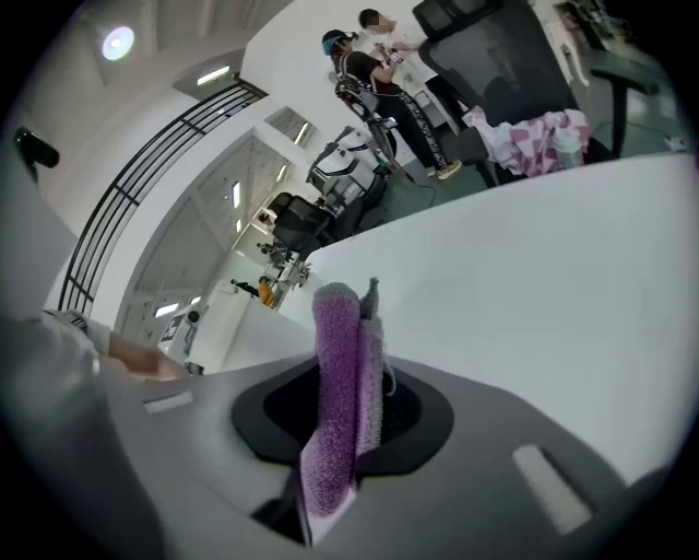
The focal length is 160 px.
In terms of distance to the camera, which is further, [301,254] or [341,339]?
[301,254]

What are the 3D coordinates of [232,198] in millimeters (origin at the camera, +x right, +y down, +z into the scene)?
(-2806, -1826, 3320)

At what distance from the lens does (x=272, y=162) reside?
12.840 ft

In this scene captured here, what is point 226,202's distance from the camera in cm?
342.6

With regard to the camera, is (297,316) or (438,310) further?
(297,316)

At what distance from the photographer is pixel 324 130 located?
261.0cm

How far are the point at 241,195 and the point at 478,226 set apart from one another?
5177mm

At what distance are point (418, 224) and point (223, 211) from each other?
4878mm

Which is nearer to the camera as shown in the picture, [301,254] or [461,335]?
[461,335]

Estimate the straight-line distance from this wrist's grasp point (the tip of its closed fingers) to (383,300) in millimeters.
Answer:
158

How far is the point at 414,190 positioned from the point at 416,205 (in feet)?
1.031

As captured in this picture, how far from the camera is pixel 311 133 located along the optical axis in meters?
4.283

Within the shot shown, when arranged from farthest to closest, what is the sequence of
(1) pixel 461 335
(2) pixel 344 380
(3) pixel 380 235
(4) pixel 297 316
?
(4) pixel 297 316 → (3) pixel 380 235 → (1) pixel 461 335 → (2) pixel 344 380

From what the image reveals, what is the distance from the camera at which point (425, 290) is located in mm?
203

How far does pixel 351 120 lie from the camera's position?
2.229 meters

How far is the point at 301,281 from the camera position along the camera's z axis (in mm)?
404

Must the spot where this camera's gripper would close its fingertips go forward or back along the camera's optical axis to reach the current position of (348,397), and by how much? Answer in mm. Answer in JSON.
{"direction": "back", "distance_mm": 38}

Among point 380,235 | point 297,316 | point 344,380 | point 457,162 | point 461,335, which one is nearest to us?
point 344,380

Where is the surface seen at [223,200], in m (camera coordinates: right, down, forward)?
(-3.016, -1.772, 3.251)

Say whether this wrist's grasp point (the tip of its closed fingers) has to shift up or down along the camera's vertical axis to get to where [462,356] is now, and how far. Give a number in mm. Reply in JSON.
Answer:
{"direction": "down", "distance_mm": 25}

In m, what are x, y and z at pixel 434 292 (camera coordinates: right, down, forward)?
(0.107, 0.023, 0.191)

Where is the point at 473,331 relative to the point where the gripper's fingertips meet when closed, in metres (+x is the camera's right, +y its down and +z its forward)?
(0.129, 0.003, 0.027)

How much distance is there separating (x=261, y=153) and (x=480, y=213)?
16.329 feet

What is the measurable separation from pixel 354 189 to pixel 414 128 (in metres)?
1.127

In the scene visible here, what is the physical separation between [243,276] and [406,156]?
531.2cm

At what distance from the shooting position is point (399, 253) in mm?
279

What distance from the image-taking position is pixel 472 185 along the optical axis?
1087 millimetres
